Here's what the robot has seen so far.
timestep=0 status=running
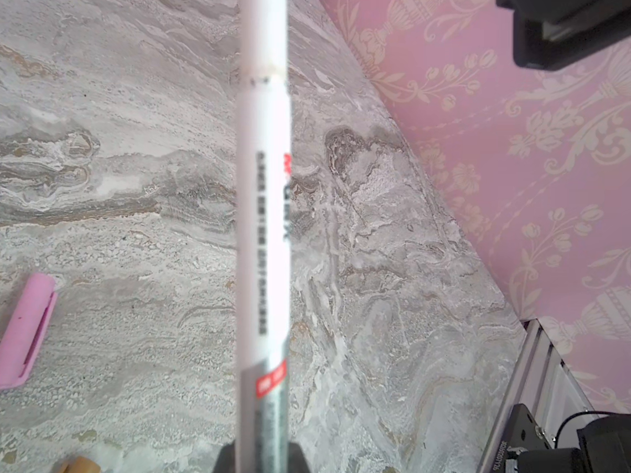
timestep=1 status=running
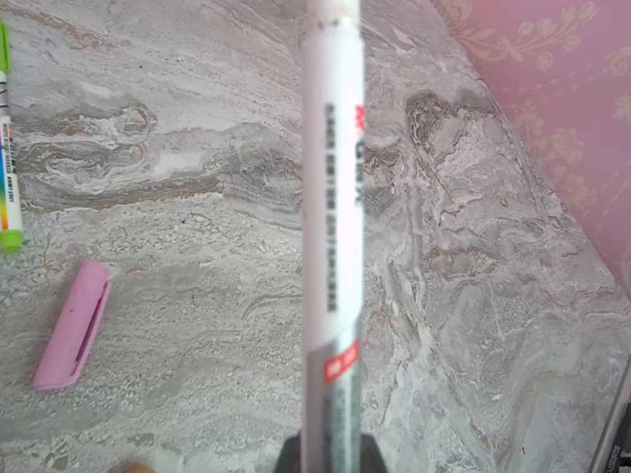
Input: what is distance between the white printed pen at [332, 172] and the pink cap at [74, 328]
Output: about 18.3 centimeters
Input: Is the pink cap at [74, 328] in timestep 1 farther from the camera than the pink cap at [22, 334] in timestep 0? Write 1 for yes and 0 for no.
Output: 1
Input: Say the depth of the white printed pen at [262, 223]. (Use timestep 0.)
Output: about 6.7 centimeters
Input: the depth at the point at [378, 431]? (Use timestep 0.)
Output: about 32.2 centimeters
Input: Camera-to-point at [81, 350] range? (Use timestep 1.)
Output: about 21.0 centimeters
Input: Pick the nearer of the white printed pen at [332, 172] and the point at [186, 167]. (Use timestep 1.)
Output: the white printed pen at [332, 172]
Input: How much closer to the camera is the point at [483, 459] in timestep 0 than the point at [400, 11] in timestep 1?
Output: 15.4 centimeters
